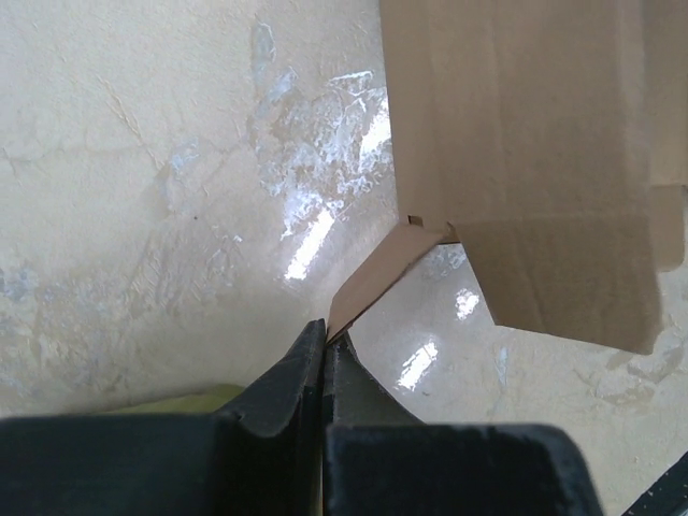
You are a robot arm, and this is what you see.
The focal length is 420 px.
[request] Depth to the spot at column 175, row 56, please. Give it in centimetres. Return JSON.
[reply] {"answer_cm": 23.4}
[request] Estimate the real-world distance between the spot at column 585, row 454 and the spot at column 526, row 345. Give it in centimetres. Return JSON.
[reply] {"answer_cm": 8.1}
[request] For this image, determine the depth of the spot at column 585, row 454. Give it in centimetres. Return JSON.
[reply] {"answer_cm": 25.3}
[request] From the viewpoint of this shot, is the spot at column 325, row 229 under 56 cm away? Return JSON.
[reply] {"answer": true}
